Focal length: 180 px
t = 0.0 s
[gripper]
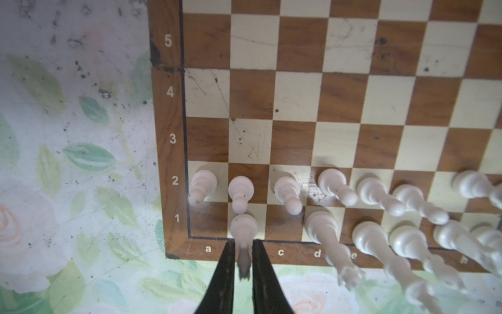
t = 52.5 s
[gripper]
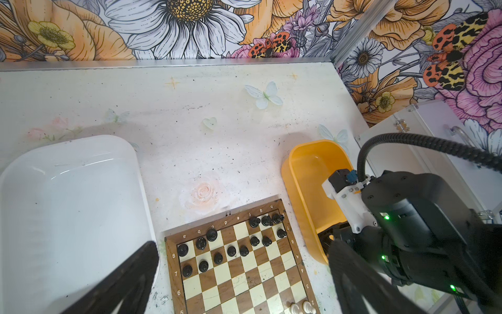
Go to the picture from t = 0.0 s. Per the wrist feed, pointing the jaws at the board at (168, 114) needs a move up.
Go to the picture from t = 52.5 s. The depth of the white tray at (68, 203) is 11.6 inches.
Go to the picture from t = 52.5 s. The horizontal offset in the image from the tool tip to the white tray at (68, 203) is 11.5 inches left.
